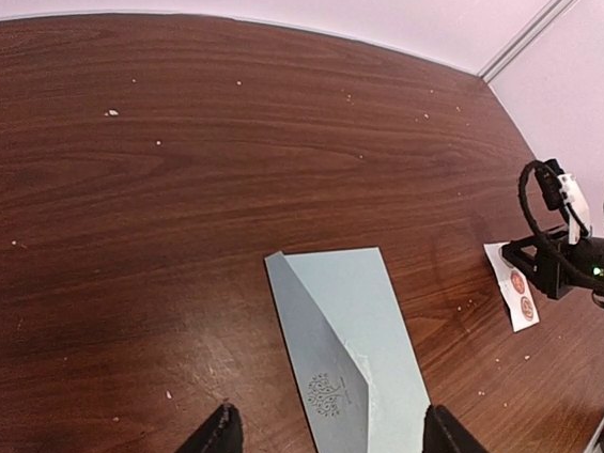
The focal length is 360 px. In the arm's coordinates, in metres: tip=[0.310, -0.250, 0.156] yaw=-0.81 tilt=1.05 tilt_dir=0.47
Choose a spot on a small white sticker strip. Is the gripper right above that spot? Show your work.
Small white sticker strip: pixel (513, 284)
Where the gripper would land: (230, 425)
Offset right in the image ~ 0.326 m
Offset up in the image ~ 0.164 m
Image right, in the arm's axes = (cos(yaw), sin(yaw)) = (cos(-0.81), sin(-0.81)) = (0.689, -0.724)
Image up, in the arm's axes = (-sin(yaw), cos(yaw)) = (0.724, 0.689)
Move = offset right * image right + offset up * image up = 0.326 * (0.689, -0.724) + 0.164 * (0.724, 0.689) = (0.343, -0.123) m
Target = tip + move = (0.310, -0.250) + (0.343, -0.123) = (0.653, -0.373) m
Distance to move = sqrt(0.343**2 + (-0.123)**2) = 0.364 m
Lined up (within 0.02 m)? 0.364 >= 0.02, so no
